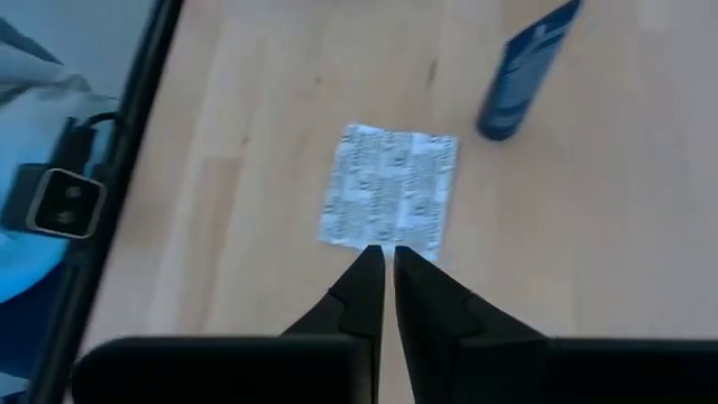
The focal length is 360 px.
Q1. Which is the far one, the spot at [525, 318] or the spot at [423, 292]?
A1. The spot at [525, 318].

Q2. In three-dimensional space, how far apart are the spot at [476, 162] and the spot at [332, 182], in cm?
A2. 10 centimetres.

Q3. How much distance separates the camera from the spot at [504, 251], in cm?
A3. 24 centimetres.

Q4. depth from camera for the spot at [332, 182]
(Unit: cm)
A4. 26 centimetres.

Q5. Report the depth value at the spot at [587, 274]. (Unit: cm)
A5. 22 centimetres.

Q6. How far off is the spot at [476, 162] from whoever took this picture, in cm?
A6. 25 centimetres.

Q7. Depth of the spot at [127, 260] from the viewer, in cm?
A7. 27 centimetres.

